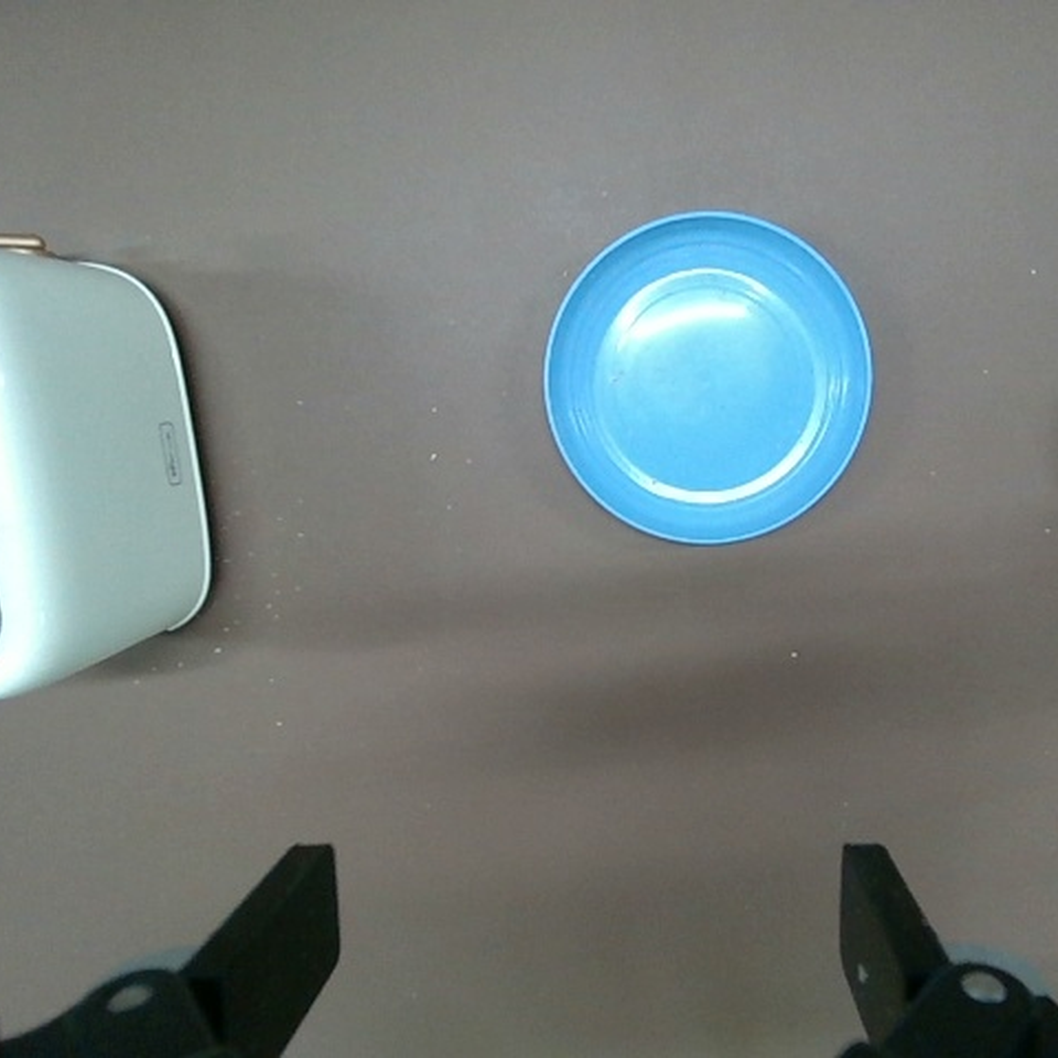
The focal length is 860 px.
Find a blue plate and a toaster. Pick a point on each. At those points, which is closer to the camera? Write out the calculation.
Blue plate: at (710, 364), depth ≈ 53.1 cm
Toaster: at (73, 556), depth ≈ 41.8 cm
Depths: 41.8 < 53.1
Closer: toaster
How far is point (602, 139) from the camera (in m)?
0.515
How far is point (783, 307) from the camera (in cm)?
52.2
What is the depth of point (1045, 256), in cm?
52.7
